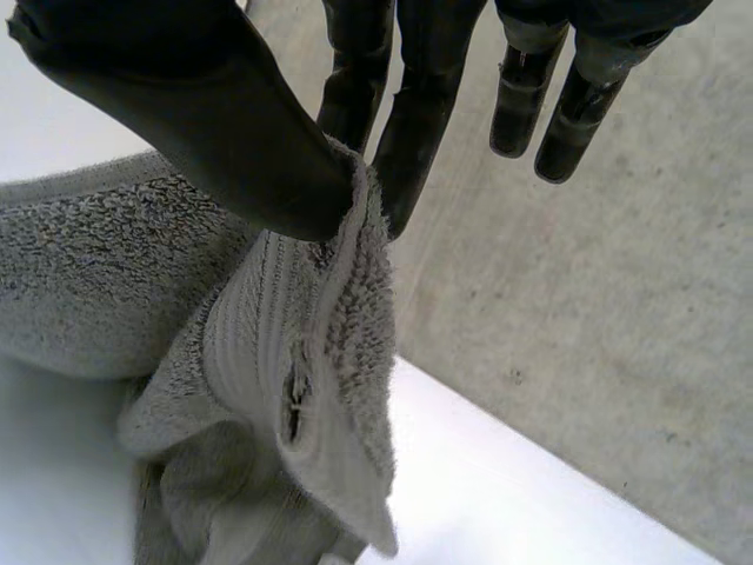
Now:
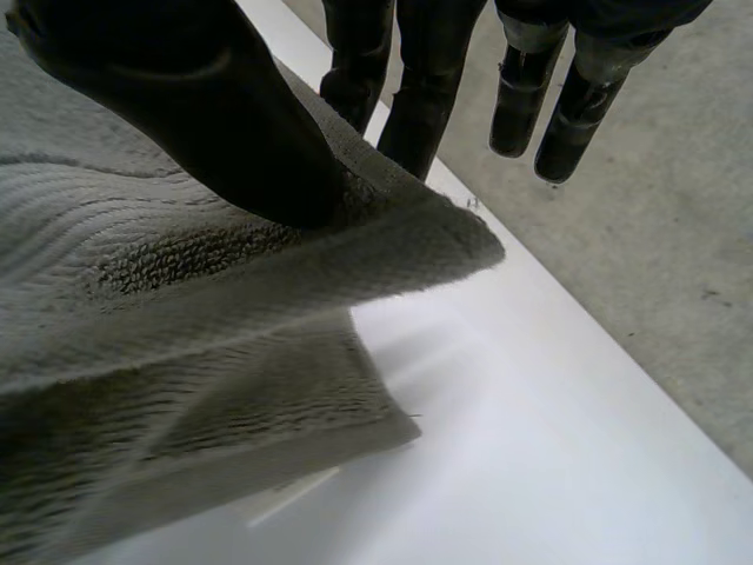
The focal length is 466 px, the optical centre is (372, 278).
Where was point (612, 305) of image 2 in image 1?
[599, 462]
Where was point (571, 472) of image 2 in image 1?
out of view
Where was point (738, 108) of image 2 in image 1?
[629, 295]
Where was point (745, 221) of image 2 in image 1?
[670, 375]
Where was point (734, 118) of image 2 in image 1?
[630, 302]
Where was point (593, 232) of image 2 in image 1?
[562, 404]
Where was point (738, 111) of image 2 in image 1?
[630, 297]
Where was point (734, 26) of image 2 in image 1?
[603, 242]
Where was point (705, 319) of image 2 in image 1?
[676, 459]
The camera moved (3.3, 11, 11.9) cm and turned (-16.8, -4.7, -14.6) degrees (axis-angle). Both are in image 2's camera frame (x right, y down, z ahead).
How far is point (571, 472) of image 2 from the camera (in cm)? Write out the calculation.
Same point in image 1: out of view, so can't triangulate
Depth by eye: about 32.1 cm
